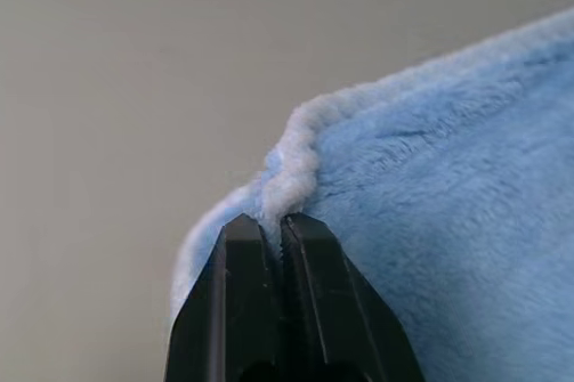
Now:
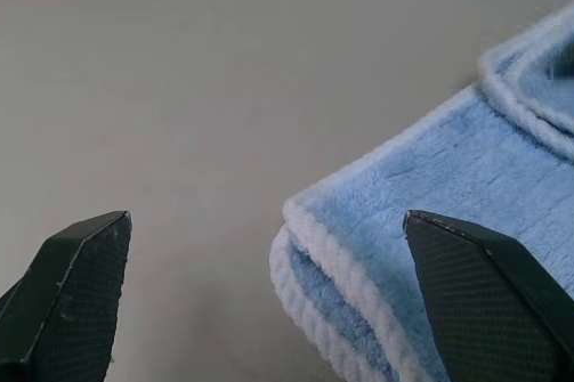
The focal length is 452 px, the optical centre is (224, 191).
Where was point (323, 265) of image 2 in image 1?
moved
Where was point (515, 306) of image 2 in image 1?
on the gripper
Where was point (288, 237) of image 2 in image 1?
moved
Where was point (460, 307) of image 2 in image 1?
on the gripper
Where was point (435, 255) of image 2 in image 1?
on the gripper
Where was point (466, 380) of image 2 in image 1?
on the gripper
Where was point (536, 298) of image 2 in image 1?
on the gripper
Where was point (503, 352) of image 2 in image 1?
on the gripper
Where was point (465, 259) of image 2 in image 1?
on the gripper
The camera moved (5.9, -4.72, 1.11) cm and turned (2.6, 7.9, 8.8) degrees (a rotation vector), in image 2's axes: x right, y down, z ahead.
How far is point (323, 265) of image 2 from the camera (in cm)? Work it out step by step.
Same point in image 1: it moved, so can't triangulate
Depth by eye ≈ 14.2 cm
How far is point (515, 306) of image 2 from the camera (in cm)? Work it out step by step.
Same point in image 1: it moves with the camera, so can't triangulate
Depth by eye ≈ 6.5 cm
